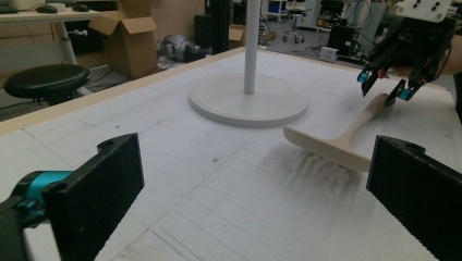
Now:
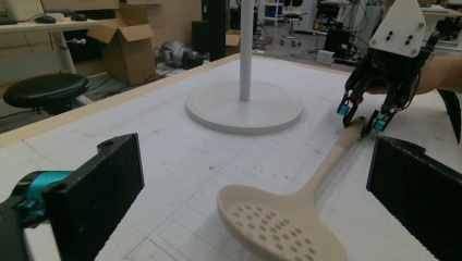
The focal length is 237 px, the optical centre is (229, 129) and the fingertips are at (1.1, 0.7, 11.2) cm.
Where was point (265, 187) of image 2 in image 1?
[270, 180]
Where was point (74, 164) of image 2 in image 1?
[75, 154]
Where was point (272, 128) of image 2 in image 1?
[277, 122]
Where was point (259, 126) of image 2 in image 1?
[264, 119]
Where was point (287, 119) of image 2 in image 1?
[292, 112]
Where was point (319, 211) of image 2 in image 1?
[325, 206]
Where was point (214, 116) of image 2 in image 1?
[217, 108]
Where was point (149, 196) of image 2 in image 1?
[151, 187]
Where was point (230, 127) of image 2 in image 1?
[234, 120]
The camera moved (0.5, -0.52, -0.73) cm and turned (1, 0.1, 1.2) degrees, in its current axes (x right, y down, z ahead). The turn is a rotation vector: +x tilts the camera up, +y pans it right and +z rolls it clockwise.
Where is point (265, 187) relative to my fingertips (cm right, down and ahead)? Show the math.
Same point in image 1: (270, 180)
Lens distortion: small
Corrected for the turn = (270, 180) rotated by (-1, -0.1, -1.2) degrees = (271, 183)
Disparity in x = 271 − 265 = 6 px, too small to triangulate
Estimated depth ≈ 25.6 cm
Right of the camera = (x − centre x) × depth ÷ focal length = (265 − 229) × 25.6 ÷ 237 = 3.9 cm
Down from the camera = (y − centre y) × depth ÷ focal length = (187 − 129) × 25.6 ÷ 237 = 6.3 cm
Offset = (right, down, depth) − fingertips = (3.9, 6.3, 25.6) − (1.1, 0.7, 11.2) = (2.8, 5.6, 14.4) cm
Between the fingers? no
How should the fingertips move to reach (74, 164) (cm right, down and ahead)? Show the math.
Same point in image 1: (75, 154)
Lens distortion: small
Corrected for the turn = (75, 154) rotated by (-1, -0.1, -1.2) degrees = (75, 161)
Disparity in y = 161 − 164 = -3 px, too small to triangulate
Estimated depth ≈ 27.8 cm
Right of the camera ≈ -18.4 cm
Down from the camera ≈ 4.2 cm
Offset = (right, down, depth) − fingertips = (-18.4, 4.2, 27.8) − (1.1, 0.7, 11.2) = (-19.5, 3.5, 16.6) cm
Between the fingers? no
